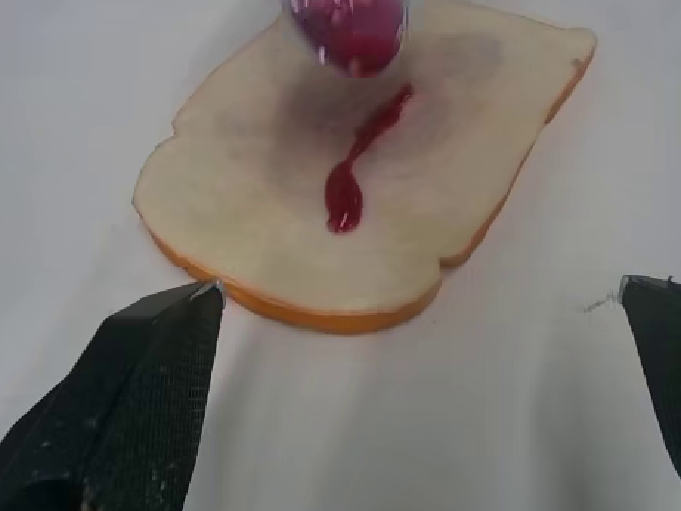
What distance separates point (x=118, y=217) from the camera?
[A] 1140 mm
[B] 337 mm
[C] 619 mm
[D] 183 mm
D

distance camera point (x=519, y=59)
[A] 133 mm
[B] 186 mm
B

Would point (x=662, y=327) be farther from the viewpoint than point (x=532, y=393)?
[A] Yes
[B] No
B

I'm trying to figure out if point (x=200, y=138) or point (x=96, y=418) is closer to the camera. Which?
[A] point (x=96, y=418)
[B] point (x=200, y=138)
A

Please compute the straight-line distance between point (x=96, y=418) and point (x=519, y=59).
[A] 169 mm
[B] 119 mm
A

What's the depth of point (x=248, y=237) in this frame?
[A] 165 mm
[B] 259 mm
A

Please estimate how far point (x=200, y=138) lies from point (x=532, y=393).
[A] 123 mm
[B] 79 mm
A

Can you estimate how far point (x=248, y=237) is from point (x=118, y=217)?
[A] 73 mm
[B] 46 mm
B

